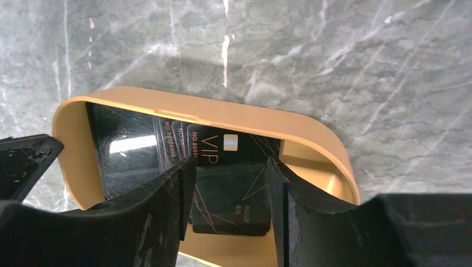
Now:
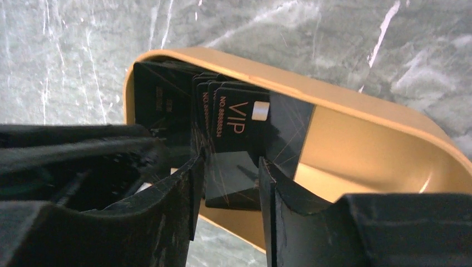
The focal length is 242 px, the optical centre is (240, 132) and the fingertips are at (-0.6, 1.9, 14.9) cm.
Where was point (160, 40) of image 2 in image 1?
[66, 88]
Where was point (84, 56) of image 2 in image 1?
[4, 111]
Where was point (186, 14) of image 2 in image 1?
[81, 65]
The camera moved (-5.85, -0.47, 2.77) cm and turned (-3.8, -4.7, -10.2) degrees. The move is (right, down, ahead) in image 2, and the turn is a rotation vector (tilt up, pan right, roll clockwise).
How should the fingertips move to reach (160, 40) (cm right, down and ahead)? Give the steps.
Match in image 1: (66, 88)
Lens distortion: small
With the camera's turn undone = (66, 88) rotated by (3.8, 4.7, 10.2) degrees = (103, 46)
Disparity in x = 103 − 160 = -57 px
Pixels from centre = 103 − 240 = -137 px
Depth = (focal length × move right − pixels from centre × move ahead) ÷ disparity = (242 × (-5.85) − (-137) × 2.77) ÷ (-57) = (-1415.7 − (-379.49)) ÷ (-57) = -1036.21 ÷ (-57) = 18.2 cm
Right of the camera = (x − centre x) × depth ÷ focal length = (160 − 240) × 18.2 ÷ 242 = -6.0 cm
Down from the camera = (y − centre y) × depth ÷ focal length = (40 − 132) × 18.2 ÷ 242 = -6.9 cm
From the fingertips = (right, down, depth) − fingertips = (-6.0, -6.9, 18.2) − (-0.6, 1.9, 14.9) = (-5.4, -8.8, 3.3) cm
Would closing now pinch that exact spot? no
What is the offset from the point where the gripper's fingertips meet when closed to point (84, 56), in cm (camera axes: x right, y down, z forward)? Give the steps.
Match in image 1: (4, 111)
Lens distortion: small
With the camera's turn undone = (4, 111) rotated by (3.8, 4.7, 10.2) degrees = (45, 59)
Disparity in x = 45 − 84 = -39 px
Pixels from centre = 45 − 240 = -195 px
Depth = (focal length × move right − pixels from centre × move ahead) ÷ disparity = (242 × (-5.85) − (-195) × 2.77) ÷ (-39) = (-1415.7 − (-540.15)) ÷ (-39) = -875.55 ÷ (-39) = 22.4 cm
Right of the camera ≈ -14.6 cm
Down from the camera ≈ -7.1 cm
From the fingertips = (right, down, depth) − fingertips = (-14.6, -7.1, 22.4) − (-0.6, 1.9, 14.9) = (-14.0, -9.0, 7.5) cm
Would closing now pinch that exact spot? no
